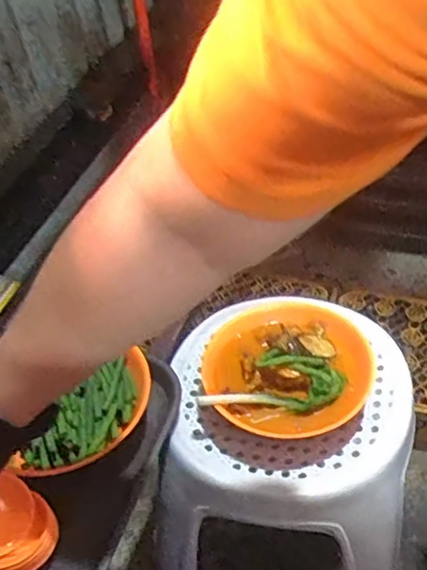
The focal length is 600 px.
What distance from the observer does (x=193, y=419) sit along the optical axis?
62.6 centimetres

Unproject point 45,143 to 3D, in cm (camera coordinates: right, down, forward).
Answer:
(-26.2, -21.9, 104.2)

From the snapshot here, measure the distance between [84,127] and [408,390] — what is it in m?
0.704

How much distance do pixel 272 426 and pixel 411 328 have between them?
2.204 feet

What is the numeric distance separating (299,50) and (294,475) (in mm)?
430

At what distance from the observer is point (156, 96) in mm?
1229

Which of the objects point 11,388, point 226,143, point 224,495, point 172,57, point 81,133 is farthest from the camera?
point 172,57

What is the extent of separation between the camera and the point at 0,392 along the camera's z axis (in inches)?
15.75

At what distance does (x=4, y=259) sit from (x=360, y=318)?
21.13 inches

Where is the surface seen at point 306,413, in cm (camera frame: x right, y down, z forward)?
(9.3, 12.7, 57.7)

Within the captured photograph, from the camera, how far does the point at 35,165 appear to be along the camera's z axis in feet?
3.345

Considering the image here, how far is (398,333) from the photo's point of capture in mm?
1148

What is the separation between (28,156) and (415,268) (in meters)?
0.901

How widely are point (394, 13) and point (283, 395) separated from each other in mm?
437

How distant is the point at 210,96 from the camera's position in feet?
0.900

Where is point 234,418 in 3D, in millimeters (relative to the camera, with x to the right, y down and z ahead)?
(21, 131, 576)

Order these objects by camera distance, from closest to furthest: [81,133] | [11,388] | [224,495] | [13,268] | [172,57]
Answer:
[11,388]
[224,495]
[13,268]
[81,133]
[172,57]

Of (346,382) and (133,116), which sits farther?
(133,116)

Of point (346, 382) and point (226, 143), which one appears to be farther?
point (346, 382)

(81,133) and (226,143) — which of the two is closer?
(226,143)

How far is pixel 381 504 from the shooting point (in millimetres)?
572

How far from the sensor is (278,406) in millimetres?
585

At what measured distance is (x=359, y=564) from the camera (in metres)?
0.603
